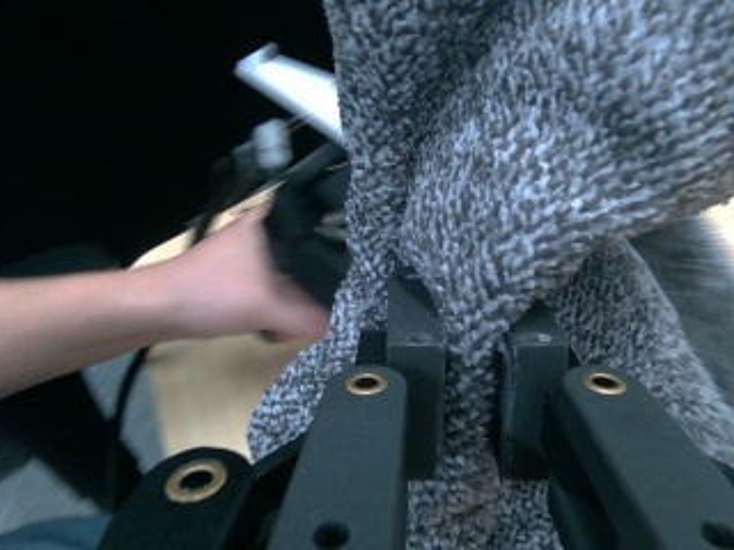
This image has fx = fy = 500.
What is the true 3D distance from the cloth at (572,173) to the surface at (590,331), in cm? Around 4.4 centimetres.
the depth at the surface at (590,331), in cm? 10.2 centimetres or so.
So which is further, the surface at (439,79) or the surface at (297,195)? The surface at (297,195) is the more distant one.
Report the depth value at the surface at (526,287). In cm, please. Roughly 7.6 centimetres.
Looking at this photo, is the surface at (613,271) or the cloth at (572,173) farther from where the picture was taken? The surface at (613,271) is the farther one.
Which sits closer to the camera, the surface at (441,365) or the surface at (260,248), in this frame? Looks like the surface at (441,365).
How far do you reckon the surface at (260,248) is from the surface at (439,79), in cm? About 19.0 centimetres, straight-line.
